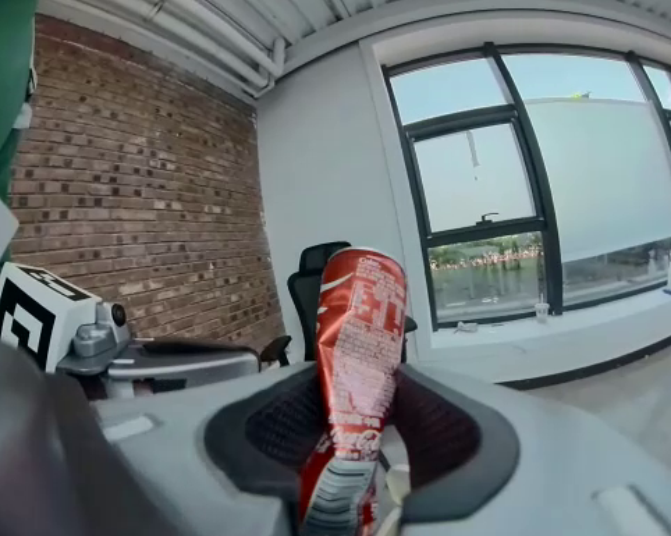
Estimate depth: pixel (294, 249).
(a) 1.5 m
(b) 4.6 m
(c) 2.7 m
(a) 1.5 m
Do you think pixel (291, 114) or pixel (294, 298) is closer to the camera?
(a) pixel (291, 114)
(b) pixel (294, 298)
(b) pixel (294, 298)
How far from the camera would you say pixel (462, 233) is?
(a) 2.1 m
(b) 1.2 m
(b) 1.2 m
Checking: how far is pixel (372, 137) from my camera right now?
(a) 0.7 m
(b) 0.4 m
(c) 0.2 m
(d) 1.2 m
(d) 1.2 m
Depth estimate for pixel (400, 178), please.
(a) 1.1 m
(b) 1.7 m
(a) 1.1 m
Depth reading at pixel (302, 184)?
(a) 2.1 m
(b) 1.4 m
(b) 1.4 m
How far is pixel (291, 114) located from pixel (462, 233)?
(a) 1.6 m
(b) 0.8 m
(a) 1.6 m
